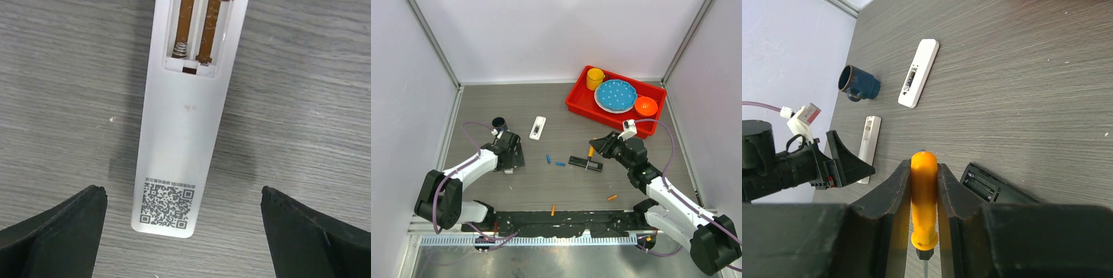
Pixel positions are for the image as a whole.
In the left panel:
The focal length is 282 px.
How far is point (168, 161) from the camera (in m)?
0.134
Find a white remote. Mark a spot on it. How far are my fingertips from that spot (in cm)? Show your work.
Where the fingertips would meet: pixel (183, 193), depth ~ 14.9 cm
White remote: pixel (178, 129), depth ~ 12.7 cm
Ahead = object depth - fingertip depth = 12.7 - 14.9 = -2.2 cm
Right of the fingertips ~ -0.2 cm
Down from the fingertips ~ -3.2 cm
Straight-line distance = sqrt(ahead**2 + right**2 + down**2) = sqrt((-2.2)**2 + (-0.2)**2 + (-3.2)**2) = 3.9 cm
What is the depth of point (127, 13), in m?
0.126
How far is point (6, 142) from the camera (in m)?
0.153
